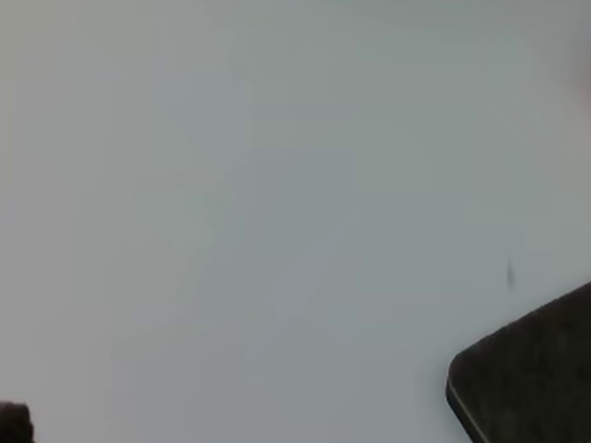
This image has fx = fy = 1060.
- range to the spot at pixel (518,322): 384 mm
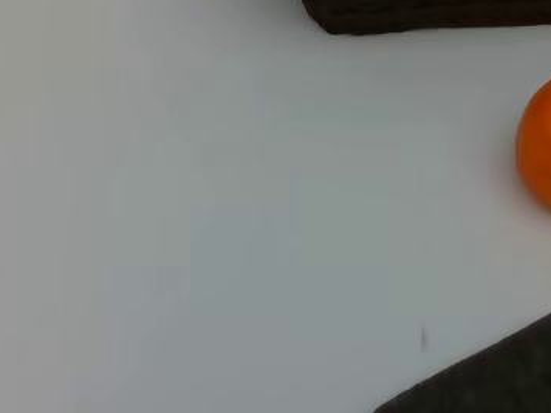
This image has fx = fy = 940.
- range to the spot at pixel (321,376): 402 mm
